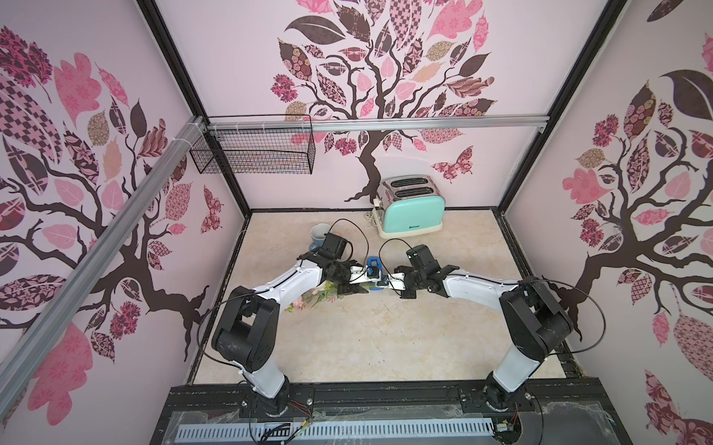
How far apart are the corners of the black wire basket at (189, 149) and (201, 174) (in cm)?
7.9
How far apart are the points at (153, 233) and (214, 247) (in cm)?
29.5
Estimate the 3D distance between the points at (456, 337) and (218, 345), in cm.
69.8
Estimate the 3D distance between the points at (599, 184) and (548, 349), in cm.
58.0
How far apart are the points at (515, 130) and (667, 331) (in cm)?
74.3
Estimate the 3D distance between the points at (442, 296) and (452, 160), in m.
0.647
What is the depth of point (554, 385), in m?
0.789
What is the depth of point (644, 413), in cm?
66.2
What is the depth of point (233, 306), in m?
0.472
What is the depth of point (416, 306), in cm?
93.9
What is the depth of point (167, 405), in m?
0.757
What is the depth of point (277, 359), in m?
0.838
